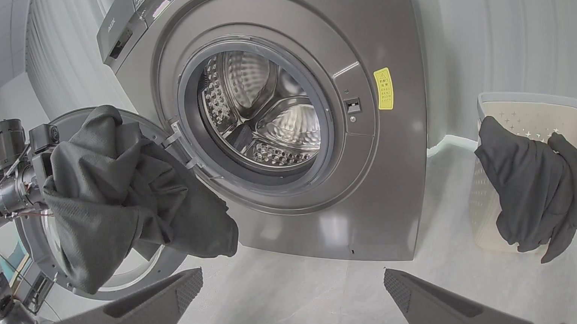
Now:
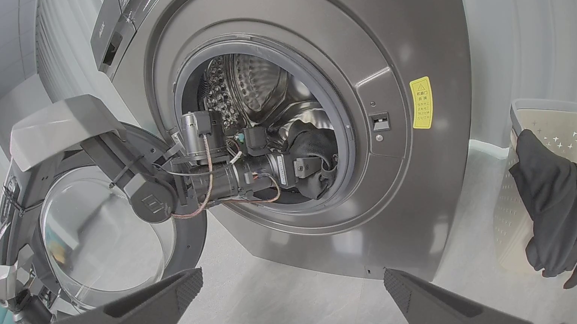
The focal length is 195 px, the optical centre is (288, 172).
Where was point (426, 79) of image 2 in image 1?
[386, 69]
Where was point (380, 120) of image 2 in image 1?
[353, 104]
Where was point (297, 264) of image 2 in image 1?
[285, 251]
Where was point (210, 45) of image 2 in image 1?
[215, 43]
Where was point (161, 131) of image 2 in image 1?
[161, 120]
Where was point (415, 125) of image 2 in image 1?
[380, 107]
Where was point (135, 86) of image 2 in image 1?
[140, 78]
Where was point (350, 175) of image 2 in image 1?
[330, 154]
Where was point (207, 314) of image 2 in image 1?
[199, 304]
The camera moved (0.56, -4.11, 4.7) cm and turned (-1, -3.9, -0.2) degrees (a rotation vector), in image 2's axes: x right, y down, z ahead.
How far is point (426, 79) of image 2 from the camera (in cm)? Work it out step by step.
Same point in image 1: (386, 69)
Lens distortion: too large to triangulate
Depth ≈ 14.9 cm
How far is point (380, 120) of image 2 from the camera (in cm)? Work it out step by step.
Same point in image 1: (353, 104)
Lens distortion: too large to triangulate
Depth ≈ 20.3 cm
